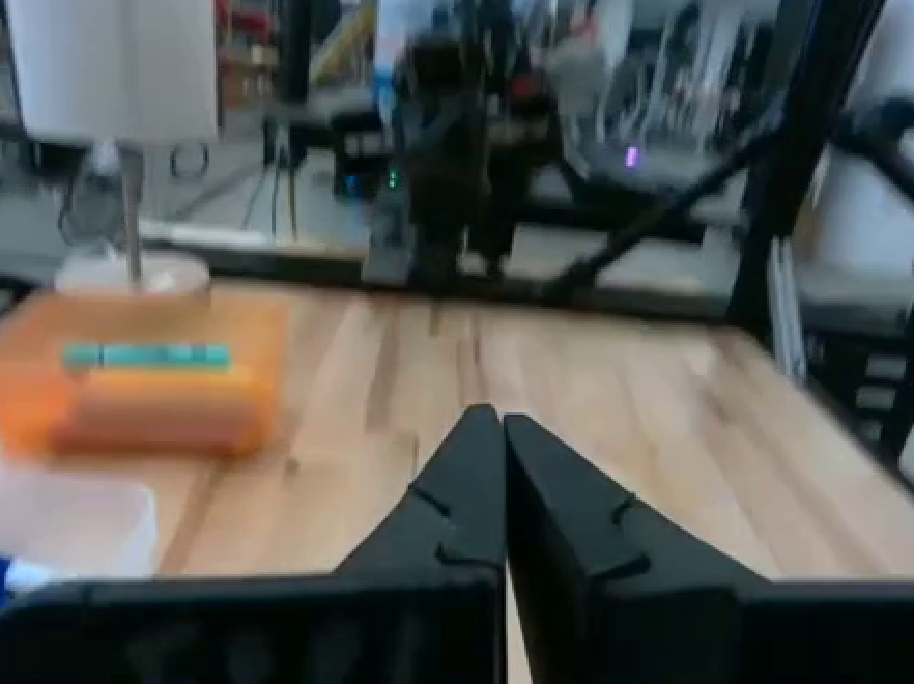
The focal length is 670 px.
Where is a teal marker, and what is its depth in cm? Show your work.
Position in the image: (158, 355)
Edge pixels: (63, 356), (229, 356)
Apparent size = 229 - 63 = 166 px
True size ~ 12.2 cm
Depth = focal length * true size / apparent size = 670 * 12.2 / 166 = 49.2 cm
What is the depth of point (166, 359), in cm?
49.7
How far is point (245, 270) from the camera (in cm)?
74.5
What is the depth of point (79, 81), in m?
0.505
